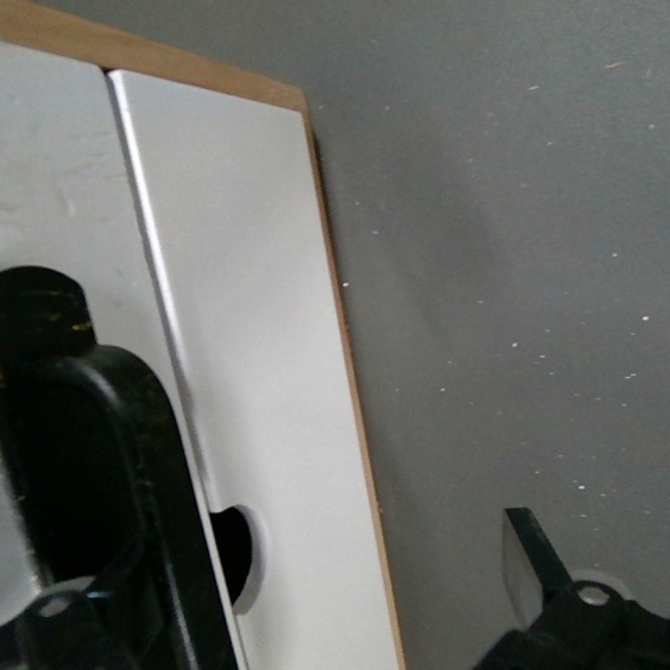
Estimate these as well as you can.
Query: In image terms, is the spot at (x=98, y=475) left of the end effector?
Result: Yes.
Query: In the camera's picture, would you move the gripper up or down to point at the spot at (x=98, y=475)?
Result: Up.
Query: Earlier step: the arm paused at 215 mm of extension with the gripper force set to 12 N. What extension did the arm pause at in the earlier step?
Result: The arm paused at 215 mm of extension.
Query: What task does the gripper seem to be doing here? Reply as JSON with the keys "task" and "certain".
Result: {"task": "reaching toward a piece of furniture, perhaps to open or close it", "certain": false}
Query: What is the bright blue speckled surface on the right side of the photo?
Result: The speckled surface on the right is grey rather than bright blue, and it looks like a plain floor or similar flat surface.
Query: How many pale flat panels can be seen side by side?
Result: There are two pale panels side by side.
